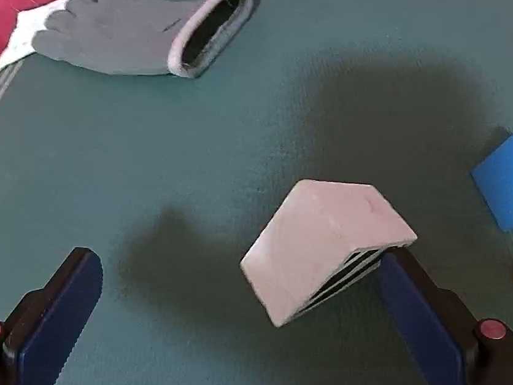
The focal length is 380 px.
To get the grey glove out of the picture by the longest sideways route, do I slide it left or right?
Right
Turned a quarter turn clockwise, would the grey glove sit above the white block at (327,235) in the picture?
Yes
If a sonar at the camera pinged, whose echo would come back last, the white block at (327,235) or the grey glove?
The grey glove
